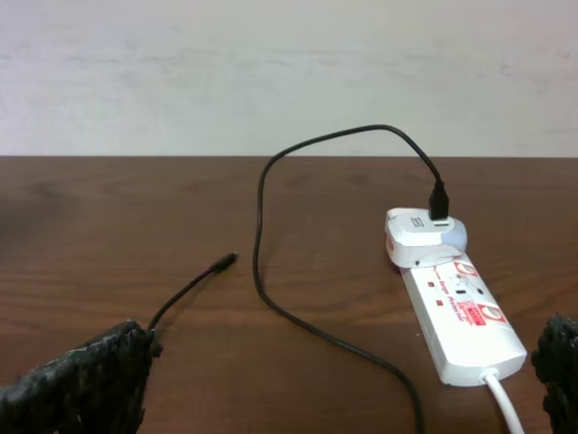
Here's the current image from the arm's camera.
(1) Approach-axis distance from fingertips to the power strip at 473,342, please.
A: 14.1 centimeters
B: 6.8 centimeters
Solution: A: 14.1 centimeters
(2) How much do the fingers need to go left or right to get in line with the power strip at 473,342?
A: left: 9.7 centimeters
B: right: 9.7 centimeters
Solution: B: right: 9.7 centimeters
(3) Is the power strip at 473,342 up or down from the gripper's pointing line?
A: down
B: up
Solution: A: down
